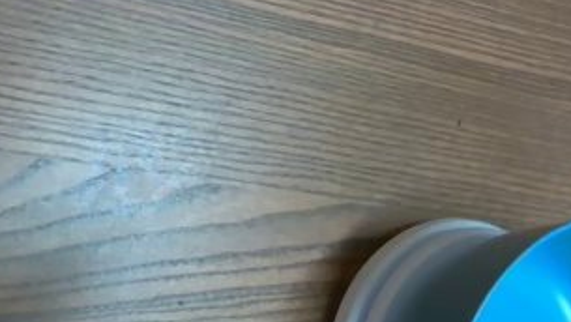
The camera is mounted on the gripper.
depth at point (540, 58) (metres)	0.41
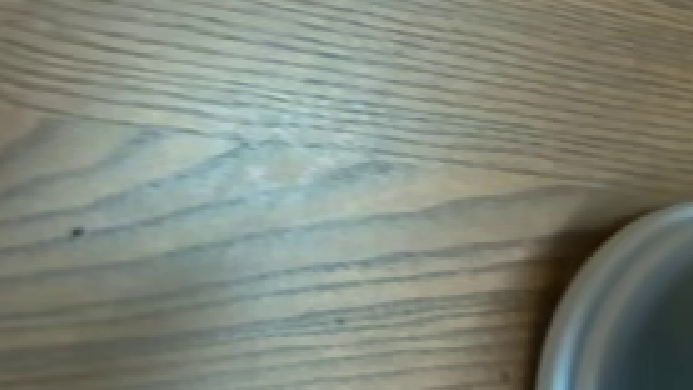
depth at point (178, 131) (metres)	0.28
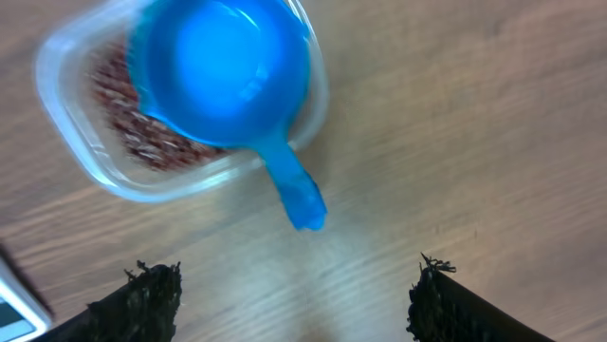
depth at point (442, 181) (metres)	0.30
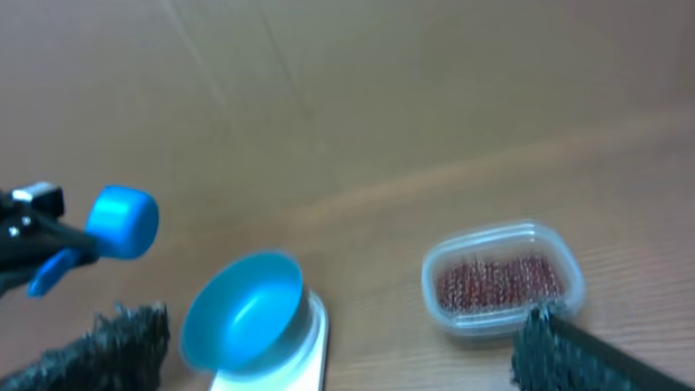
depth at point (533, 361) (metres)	0.09
